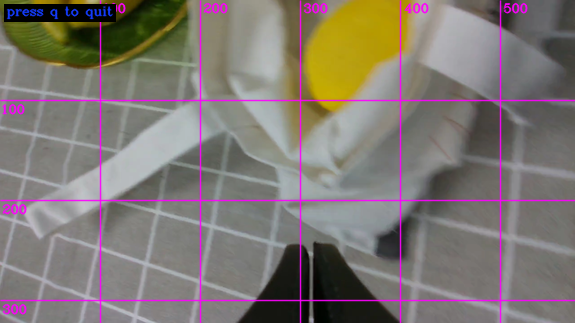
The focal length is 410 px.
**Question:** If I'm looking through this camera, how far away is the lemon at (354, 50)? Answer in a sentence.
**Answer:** In camera coordinates, the lemon at (354, 50) has a depth of 8.0 inches.

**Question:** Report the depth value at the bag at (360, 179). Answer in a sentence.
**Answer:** The z-distance from the camera to the bag at (360, 179) is 9.0 inches.

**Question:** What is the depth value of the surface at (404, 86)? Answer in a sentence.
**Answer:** From where the picture was taken, the surface at (404, 86) is about 7.0 inches away.

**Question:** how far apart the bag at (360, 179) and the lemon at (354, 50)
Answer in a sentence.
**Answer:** The estimated distance from the lemon at (354, 50) to the bag at (360, 179) is 2.8 inches.

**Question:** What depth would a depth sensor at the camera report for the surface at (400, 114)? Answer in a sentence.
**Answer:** The distance from the camera to the surface at (400, 114) is 7.5 inches.

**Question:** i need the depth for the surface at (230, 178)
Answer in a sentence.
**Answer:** In camera coordinates, the surface at (230, 178) has a depth of 12.0 inches.

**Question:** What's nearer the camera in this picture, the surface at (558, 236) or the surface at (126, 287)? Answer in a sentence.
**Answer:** For the surface at (558, 236) versus the surface at (126, 287), closer to the camera is the surface at (558, 236).

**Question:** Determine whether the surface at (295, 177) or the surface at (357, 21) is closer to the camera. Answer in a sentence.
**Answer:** Of the surface at (295, 177) and the surface at (357, 21), nearest the camera position is the surface at (357, 21).

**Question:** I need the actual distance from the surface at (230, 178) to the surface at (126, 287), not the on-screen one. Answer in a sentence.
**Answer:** The surface at (126, 287) lies at a distance from the surface at (230, 178) of about 4.8 inches.

